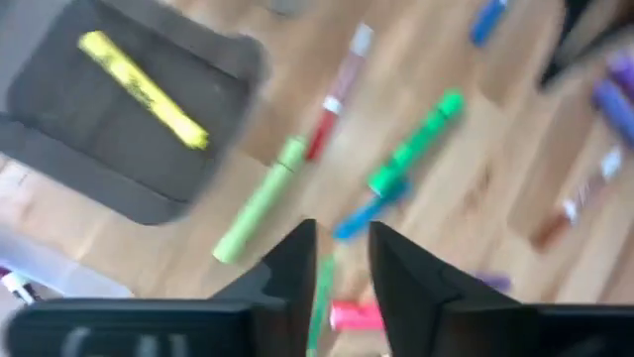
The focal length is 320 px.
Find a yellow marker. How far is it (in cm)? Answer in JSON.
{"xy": [95, 44], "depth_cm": 25.5}
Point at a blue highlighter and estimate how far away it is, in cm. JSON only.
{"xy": [355, 223], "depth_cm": 28.8}
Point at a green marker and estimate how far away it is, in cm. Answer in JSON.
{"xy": [414, 148], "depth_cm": 29.9}
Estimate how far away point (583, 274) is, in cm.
32.0
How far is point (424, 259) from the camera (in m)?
0.08
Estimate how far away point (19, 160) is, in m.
0.25
